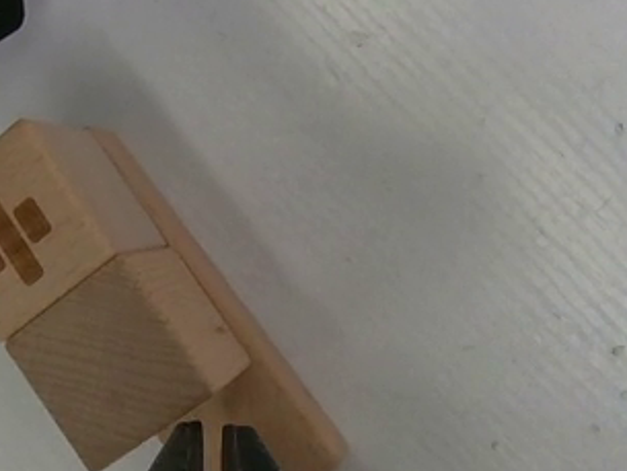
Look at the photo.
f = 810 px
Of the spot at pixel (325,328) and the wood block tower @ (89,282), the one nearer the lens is the wood block tower @ (89,282).
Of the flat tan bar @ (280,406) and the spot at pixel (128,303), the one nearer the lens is the spot at pixel (128,303).
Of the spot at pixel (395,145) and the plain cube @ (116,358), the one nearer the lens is the plain cube @ (116,358).
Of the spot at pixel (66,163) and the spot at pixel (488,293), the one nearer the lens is the spot at pixel (66,163).
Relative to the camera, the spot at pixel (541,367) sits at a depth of 16.9 cm.
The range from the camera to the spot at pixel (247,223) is 17.7 cm.
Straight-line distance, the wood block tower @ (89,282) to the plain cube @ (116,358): 1.4 cm.
